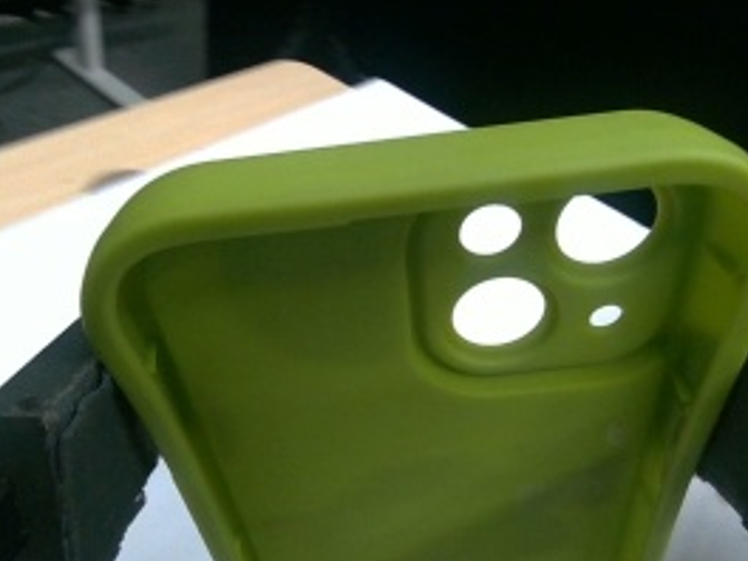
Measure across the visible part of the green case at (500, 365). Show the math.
Actual size ≈ 7.3 cm
Edge pixels: (112, 370), (741, 362)
Apparent size = √((741 − 112)² + (370 − 362)²) = 629 px
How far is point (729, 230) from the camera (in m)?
0.067
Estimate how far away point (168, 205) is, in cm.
6.2
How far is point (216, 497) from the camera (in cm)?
8.4
